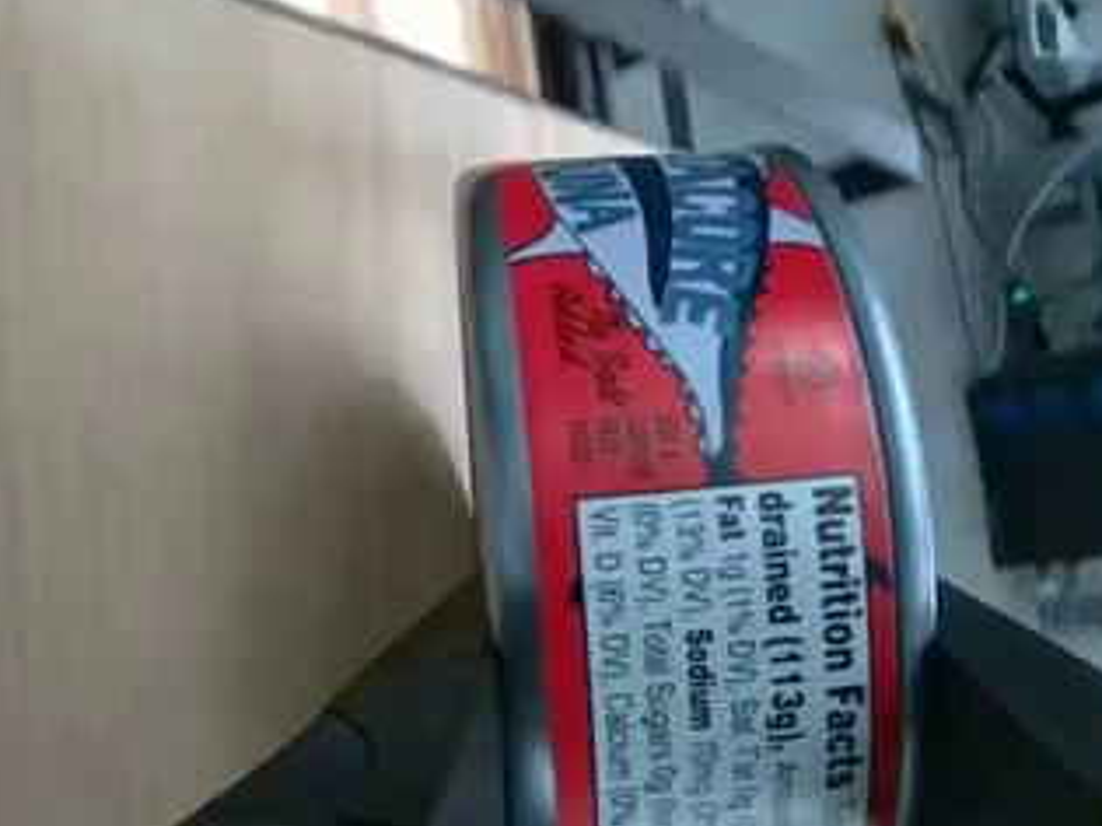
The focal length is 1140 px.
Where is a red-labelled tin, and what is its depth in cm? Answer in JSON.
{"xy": [690, 561], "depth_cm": 8.3}
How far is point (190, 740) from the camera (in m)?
0.130
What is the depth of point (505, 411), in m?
0.085
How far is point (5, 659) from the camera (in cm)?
11.7
